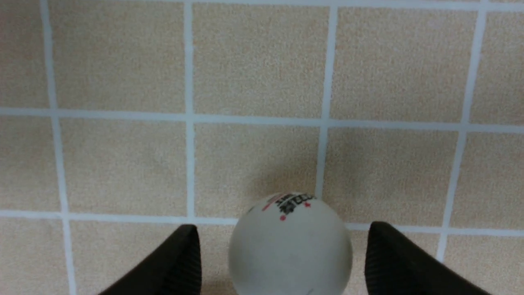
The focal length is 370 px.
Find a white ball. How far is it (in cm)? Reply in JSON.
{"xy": [290, 243], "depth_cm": 10.5}
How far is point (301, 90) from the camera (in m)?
0.129
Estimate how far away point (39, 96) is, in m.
0.130
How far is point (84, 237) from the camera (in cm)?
14.3
